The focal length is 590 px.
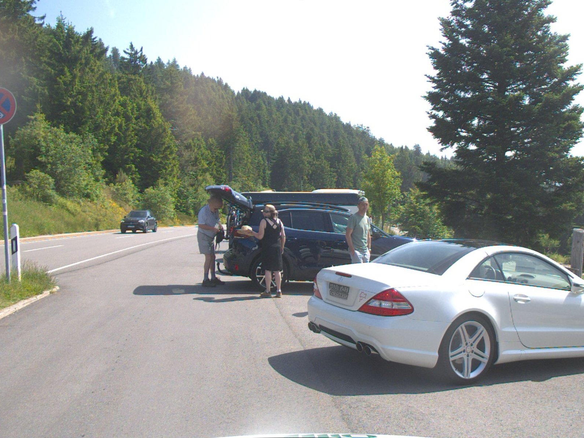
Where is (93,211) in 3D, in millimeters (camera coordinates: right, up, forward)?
(-18001, 657, 53611)

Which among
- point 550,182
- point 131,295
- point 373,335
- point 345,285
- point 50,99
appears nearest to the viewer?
point 373,335

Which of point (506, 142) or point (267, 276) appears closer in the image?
point (267, 276)

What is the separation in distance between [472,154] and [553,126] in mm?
2533

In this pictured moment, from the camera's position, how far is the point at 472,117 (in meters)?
19.7

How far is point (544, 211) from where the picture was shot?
18.2 metres

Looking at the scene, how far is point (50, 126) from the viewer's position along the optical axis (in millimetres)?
57801

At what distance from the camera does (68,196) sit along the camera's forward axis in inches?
2026

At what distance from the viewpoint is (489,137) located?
1915 cm

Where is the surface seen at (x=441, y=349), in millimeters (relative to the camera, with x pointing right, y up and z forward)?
(1367, -1141, 5376)

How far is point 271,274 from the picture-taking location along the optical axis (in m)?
10.6

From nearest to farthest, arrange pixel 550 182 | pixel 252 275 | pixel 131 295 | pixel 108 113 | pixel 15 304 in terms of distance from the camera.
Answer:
pixel 15 304
pixel 131 295
pixel 252 275
pixel 550 182
pixel 108 113

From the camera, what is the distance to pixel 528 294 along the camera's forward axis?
590 centimetres

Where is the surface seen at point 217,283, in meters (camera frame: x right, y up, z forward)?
(-1.55, -1.27, 12.25)

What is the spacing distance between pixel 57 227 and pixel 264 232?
114 feet

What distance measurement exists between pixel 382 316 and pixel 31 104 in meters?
57.3

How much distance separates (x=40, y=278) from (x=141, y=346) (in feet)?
15.3

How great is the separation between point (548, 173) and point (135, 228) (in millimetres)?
31202

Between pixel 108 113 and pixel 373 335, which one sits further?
pixel 108 113

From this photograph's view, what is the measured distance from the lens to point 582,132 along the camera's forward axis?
1940cm

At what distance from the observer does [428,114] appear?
1989 centimetres

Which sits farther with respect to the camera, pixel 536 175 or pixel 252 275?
pixel 536 175

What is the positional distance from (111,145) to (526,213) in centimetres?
5989
